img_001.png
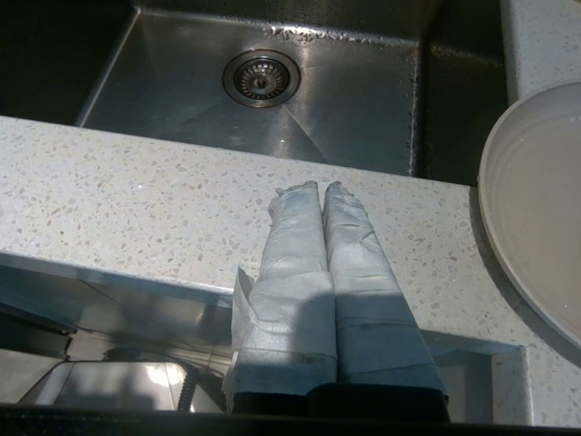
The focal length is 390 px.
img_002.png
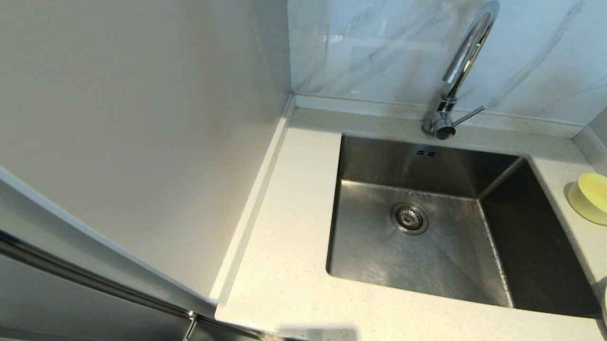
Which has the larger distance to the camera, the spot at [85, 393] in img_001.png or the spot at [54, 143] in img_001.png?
spot at [85, 393] in img_001.png

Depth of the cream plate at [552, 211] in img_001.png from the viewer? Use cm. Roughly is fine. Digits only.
25

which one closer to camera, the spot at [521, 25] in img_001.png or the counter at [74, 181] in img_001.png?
counter at [74, 181] in img_001.png

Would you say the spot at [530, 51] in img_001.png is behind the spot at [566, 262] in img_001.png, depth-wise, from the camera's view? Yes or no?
yes

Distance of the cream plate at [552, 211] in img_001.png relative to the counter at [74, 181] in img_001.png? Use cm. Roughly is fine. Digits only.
31

